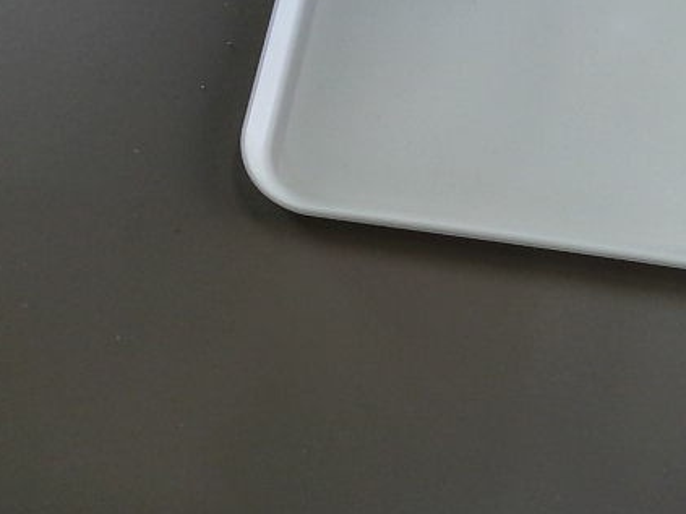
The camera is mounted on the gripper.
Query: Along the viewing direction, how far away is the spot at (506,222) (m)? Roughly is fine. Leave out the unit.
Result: 0.30
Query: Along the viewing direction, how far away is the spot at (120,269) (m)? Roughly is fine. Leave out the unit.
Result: 0.32
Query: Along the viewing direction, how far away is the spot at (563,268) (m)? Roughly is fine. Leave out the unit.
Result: 0.30
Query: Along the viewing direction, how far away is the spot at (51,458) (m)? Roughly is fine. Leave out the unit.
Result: 0.30
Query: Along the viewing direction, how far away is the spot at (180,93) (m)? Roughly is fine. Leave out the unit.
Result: 0.34
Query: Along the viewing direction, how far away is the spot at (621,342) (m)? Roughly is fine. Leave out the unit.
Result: 0.28
